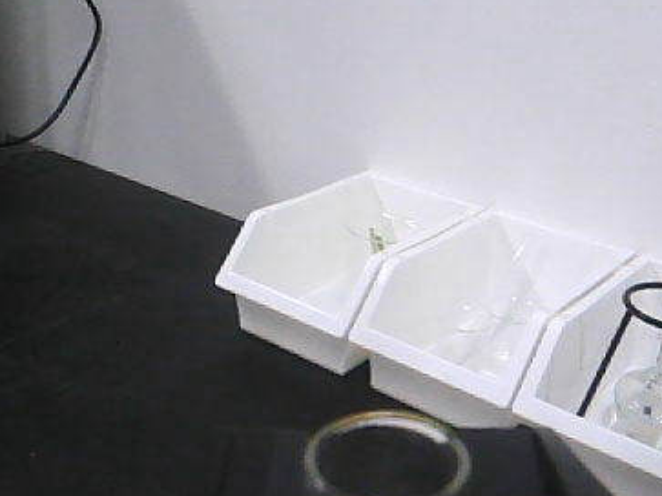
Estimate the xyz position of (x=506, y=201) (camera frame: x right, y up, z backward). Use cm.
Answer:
(17.4, 4.7, -89.0)

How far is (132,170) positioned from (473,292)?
0.569 metres

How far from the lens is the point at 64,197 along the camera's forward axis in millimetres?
1179

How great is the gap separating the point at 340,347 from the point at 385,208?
229 mm

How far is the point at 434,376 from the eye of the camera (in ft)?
2.322

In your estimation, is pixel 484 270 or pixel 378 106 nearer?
pixel 484 270

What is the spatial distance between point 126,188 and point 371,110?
415mm

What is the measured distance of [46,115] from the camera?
4.357 ft

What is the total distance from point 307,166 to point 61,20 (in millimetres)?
442

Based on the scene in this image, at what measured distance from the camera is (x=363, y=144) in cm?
98.3

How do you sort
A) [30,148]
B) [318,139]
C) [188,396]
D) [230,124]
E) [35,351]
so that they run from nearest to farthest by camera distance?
1. [188,396]
2. [35,351]
3. [318,139]
4. [230,124]
5. [30,148]

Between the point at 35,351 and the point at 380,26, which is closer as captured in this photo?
the point at 35,351

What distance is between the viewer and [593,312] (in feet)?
2.335

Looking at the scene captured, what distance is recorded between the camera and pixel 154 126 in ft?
3.908

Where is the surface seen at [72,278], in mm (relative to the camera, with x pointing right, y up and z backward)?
(-271, -32, -964)

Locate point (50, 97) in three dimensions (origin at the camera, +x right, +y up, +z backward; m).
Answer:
(-0.398, 0.214, -1.308)

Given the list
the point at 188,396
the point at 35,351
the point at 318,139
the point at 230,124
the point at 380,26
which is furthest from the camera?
the point at 230,124

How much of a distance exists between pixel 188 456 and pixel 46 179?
26.12 inches

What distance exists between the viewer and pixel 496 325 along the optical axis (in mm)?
879

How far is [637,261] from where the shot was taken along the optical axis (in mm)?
795

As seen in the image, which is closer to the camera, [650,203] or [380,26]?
[650,203]

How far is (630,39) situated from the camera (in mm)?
768

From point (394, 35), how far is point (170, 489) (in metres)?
0.504
